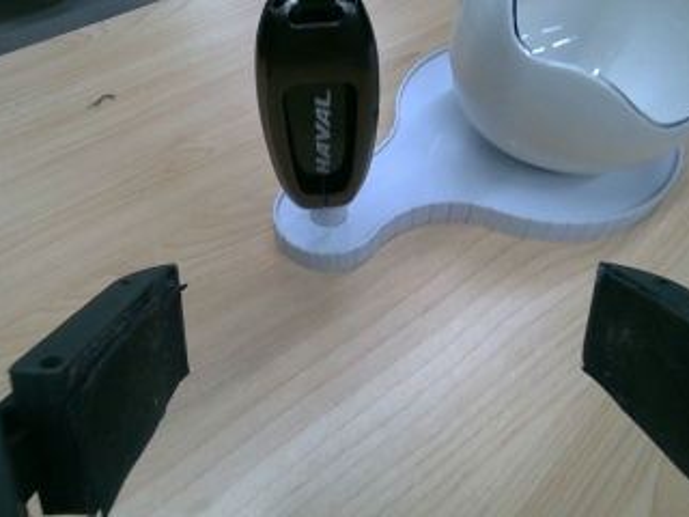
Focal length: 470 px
**Question:** Please compare the spot at pixel x=597, y=330 and the black car key fob @ x=319, y=102 and say which is nearer to the camera. Tell me briefly.
**Answer:** The spot at pixel x=597, y=330, I think.

**Question:** Give the depth of the spot at pixel x=410, y=218 relative to the camera. Answer in a sentence.
**Answer:** It's roughly 249 mm from the lens.

**Question:** what is distance of the spot at pixel x=558, y=442 to the camera
Tell me briefly.
**Answer:** 193 mm or so.

**Question:** How far away from the viewer does the spot at pixel x=420, y=220 sit? Tell me briefly.
**Answer:** Roughly 253 mm from the viewpoint.

**Question:** How much distance separates the camera from the spot at pixel x=427, y=39? Tell me briefly.
**Answer:** About 354 mm.

**Question:** What's the depth of the spot at pixel x=48, y=126 in this frame? Tell me briefly.
**Answer:** Somewhere near 297 mm.

